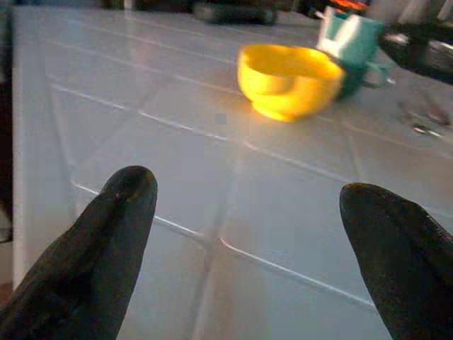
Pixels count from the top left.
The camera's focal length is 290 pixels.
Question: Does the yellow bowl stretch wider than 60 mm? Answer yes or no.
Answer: yes

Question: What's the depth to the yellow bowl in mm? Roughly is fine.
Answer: 253 mm

